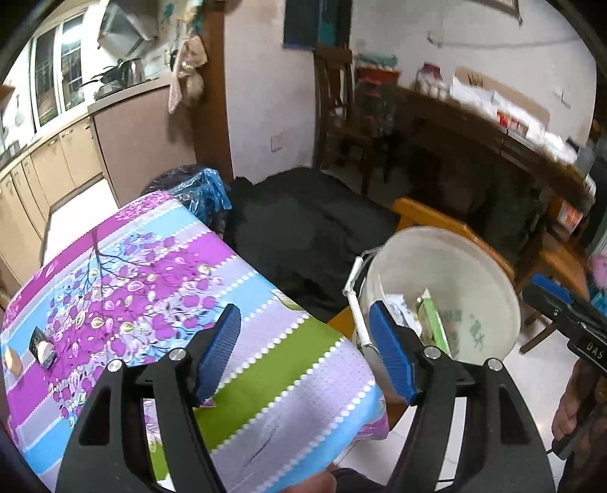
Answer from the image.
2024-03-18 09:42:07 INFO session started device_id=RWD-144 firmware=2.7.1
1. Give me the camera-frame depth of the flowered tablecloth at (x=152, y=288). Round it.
10 inches.
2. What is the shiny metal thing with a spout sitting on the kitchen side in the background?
It looks like a kettle.
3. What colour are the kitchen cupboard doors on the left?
Cream or light beige
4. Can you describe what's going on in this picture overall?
This is a fisheye view of a lived-in room that opens onto a kitchen with pale cabinets. Black gripper fingers with blue pads reach in over a table covered with a colourful cloth, next to a bucket with a few things inside. Behind them are a large black heap on the floor, wooden chairs and a cluttered dark table.
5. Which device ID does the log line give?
RWD-144
